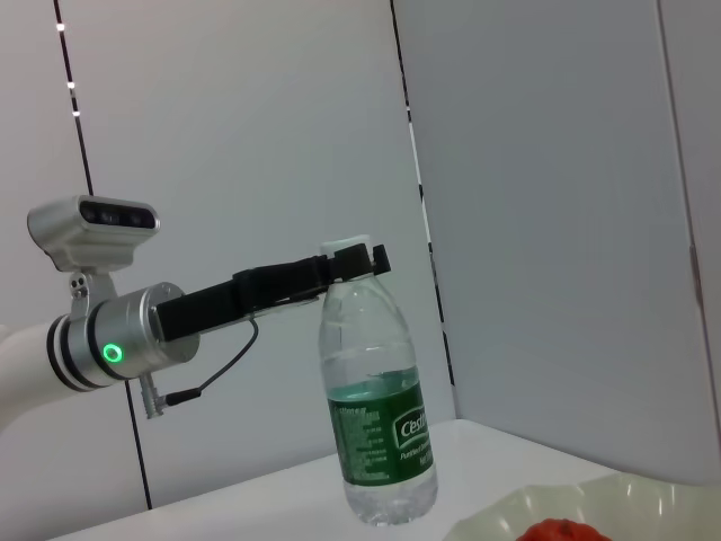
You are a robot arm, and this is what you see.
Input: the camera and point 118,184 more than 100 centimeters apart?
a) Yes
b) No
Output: b
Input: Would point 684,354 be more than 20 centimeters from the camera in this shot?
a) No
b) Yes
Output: b
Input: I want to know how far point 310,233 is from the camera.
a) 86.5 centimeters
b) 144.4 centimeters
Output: a
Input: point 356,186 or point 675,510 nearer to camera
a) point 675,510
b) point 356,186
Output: a
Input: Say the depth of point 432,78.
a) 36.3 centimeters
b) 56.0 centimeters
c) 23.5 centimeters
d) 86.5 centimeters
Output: d
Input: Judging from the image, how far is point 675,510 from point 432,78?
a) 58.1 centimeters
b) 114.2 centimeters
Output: a
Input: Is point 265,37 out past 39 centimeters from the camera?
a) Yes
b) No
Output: a
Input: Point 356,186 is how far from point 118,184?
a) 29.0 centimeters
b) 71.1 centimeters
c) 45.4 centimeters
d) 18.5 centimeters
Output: a
